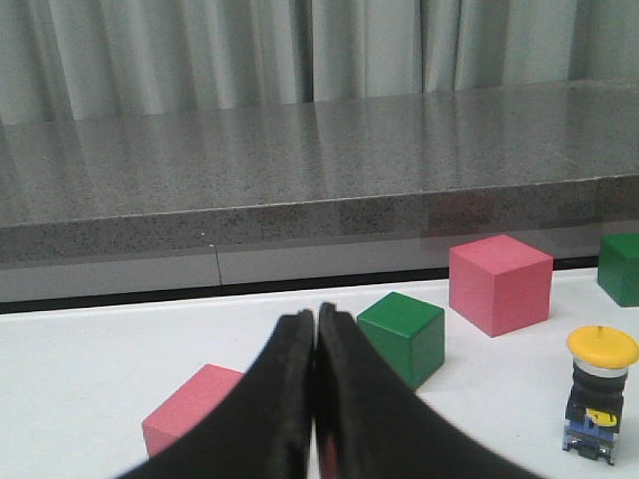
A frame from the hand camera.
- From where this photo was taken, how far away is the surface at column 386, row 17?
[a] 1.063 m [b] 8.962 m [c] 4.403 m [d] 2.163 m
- [a] 1.063 m
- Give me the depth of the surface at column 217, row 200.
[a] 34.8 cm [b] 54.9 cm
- [b] 54.9 cm
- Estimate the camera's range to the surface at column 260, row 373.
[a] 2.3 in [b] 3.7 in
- [b] 3.7 in
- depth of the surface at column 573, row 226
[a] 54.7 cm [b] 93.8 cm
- [a] 54.7 cm
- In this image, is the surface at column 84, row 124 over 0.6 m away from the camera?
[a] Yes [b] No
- [a] Yes
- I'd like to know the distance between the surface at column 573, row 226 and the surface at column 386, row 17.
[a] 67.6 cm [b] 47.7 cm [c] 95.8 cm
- [a] 67.6 cm
